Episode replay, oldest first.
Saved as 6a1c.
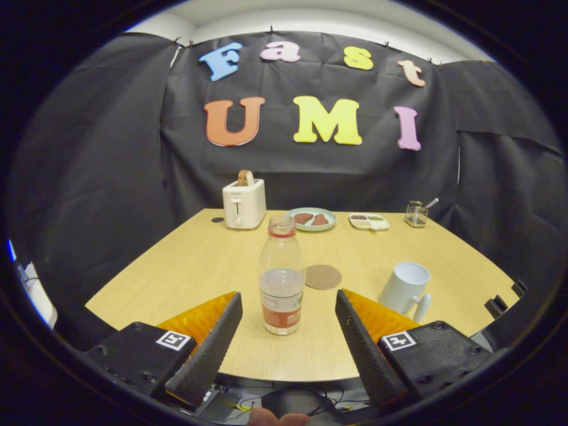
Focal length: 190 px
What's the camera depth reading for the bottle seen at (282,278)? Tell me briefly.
Around 7.5 inches.
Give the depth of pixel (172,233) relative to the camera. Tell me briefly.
Maybe 24.6 inches.
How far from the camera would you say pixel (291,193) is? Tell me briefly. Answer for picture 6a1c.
About 36.6 inches.
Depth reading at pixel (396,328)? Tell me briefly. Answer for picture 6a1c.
Close to 2.9 inches.
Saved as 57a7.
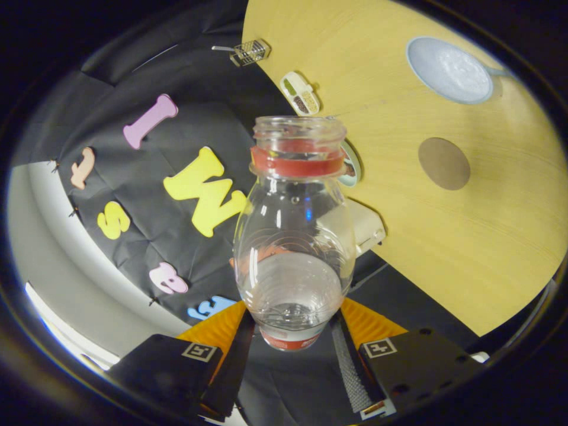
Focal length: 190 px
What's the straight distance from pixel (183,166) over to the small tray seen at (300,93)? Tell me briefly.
Around 21.5 inches, point to point.
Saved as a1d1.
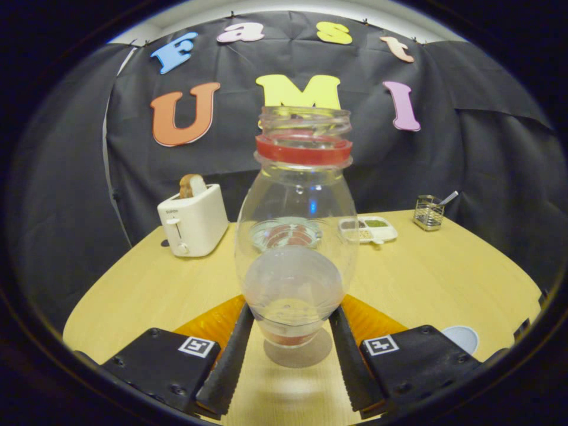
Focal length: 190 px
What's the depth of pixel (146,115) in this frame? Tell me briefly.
Maybe 22.0 inches.
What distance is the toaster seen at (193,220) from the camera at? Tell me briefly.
Approximately 16.3 inches.
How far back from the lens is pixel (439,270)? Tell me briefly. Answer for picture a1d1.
Depth: 11.7 inches.
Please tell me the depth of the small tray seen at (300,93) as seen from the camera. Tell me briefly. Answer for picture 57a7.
That's 15.4 inches.
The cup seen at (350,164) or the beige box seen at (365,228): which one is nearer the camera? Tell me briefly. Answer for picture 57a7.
The cup is nearer.
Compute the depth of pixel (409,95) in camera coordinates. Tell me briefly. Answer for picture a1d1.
Looks like 22.4 inches.
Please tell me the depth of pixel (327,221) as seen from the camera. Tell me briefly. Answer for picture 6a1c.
Roughly 27.8 inches from the viewpoint.
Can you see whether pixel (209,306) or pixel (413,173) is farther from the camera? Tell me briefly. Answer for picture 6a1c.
Pixel (413,173) is the more distant one.
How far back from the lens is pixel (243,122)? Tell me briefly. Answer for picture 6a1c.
Somewhere near 33.6 inches.
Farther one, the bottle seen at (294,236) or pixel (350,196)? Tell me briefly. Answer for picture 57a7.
Pixel (350,196), by depth.
